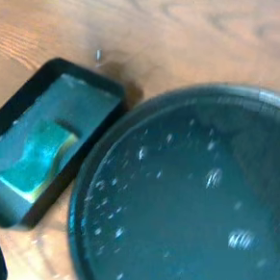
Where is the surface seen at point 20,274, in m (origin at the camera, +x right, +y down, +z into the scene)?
(-0.157, 0.178, 0.411)

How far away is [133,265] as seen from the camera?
37.5 centimetres

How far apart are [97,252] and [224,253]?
157 millimetres

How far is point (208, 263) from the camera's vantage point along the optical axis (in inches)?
13.88

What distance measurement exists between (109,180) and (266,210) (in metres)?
0.21

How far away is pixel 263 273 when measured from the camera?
332 millimetres

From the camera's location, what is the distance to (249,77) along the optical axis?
486mm

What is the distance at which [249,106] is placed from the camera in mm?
445

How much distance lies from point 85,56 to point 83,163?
252mm

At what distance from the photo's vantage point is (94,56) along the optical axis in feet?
1.99

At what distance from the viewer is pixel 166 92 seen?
0.48 m

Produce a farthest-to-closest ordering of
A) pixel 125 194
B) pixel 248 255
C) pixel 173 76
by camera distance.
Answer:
pixel 173 76, pixel 125 194, pixel 248 255

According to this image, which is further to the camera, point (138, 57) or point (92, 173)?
point (138, 57)

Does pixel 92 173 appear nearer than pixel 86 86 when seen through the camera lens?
Yes

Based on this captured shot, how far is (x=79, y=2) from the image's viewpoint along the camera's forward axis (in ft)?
2.36

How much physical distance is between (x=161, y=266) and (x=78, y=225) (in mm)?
123

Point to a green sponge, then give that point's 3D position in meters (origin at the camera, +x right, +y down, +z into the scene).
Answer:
[40,156], at (-0.149, 0.025, 0.473)

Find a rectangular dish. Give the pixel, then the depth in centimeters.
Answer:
(79, 98), 54.9 centimeters

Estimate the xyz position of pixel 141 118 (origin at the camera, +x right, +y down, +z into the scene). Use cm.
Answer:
(0.3, -3.2, 47.7)
